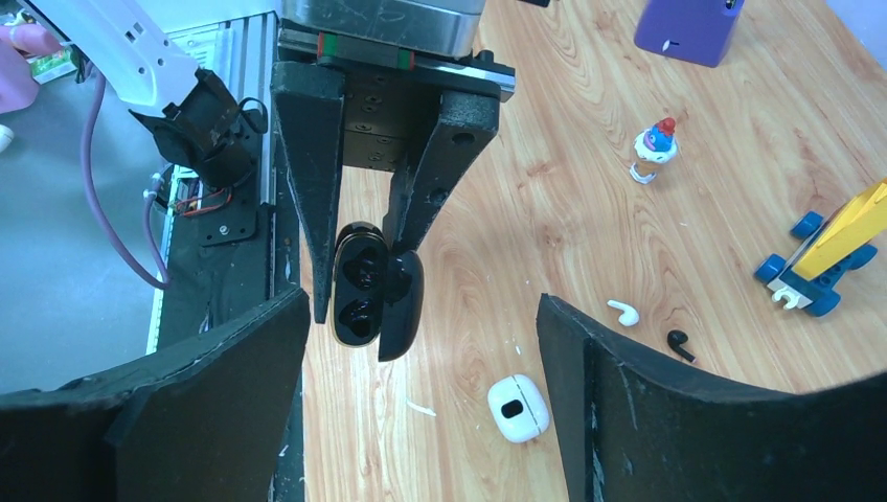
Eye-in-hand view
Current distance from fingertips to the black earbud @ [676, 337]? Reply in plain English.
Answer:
Looks like 34.3 centimetres.
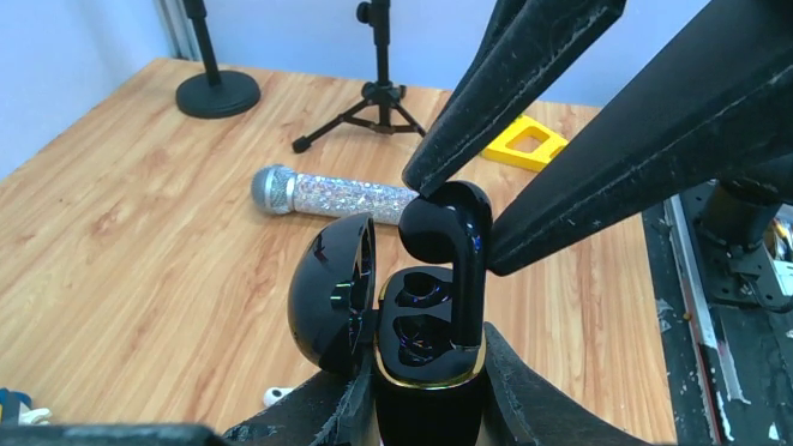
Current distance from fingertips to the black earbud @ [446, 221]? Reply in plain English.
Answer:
Looks like 6.2 centimetres.
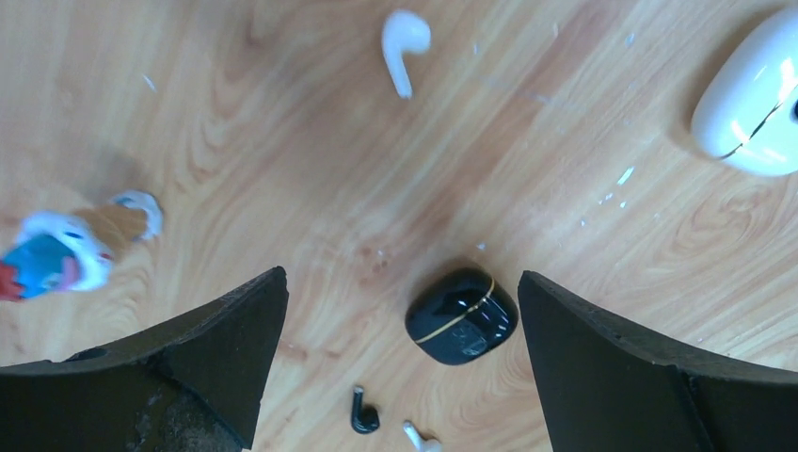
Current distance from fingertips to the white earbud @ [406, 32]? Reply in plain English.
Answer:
Looks like 9.1 centimetres.
